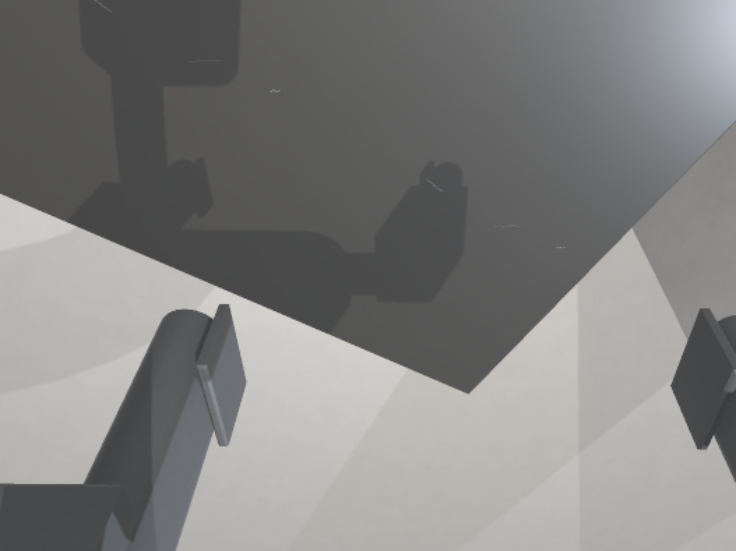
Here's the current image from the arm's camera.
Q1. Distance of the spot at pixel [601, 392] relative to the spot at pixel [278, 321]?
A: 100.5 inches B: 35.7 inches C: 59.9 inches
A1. B: 35.7 inches

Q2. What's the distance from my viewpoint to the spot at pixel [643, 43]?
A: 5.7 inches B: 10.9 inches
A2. B: 10.9 inches

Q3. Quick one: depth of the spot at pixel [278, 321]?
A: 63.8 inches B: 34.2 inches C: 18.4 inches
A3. A: 63.8 inches

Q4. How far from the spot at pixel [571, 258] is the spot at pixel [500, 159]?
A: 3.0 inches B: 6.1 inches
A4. A: 3.0 inches

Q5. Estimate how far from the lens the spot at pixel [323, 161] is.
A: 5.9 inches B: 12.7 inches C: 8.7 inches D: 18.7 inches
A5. B: 12.7 inches

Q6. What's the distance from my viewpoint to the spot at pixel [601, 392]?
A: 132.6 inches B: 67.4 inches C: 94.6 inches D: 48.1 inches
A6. B: 67.4 inches

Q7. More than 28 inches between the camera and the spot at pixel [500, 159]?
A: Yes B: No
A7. B: No

